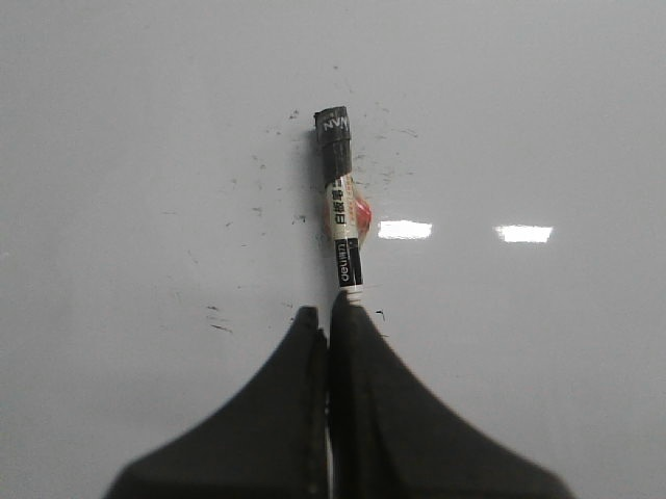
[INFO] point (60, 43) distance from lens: 34 cm
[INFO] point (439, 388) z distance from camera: 31 cm
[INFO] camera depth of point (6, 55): 34 cm
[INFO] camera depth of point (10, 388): 32 cm
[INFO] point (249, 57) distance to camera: 34 cm
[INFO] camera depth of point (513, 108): 33 cm
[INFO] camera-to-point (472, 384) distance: 31 cm
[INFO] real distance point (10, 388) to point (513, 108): 36 cm
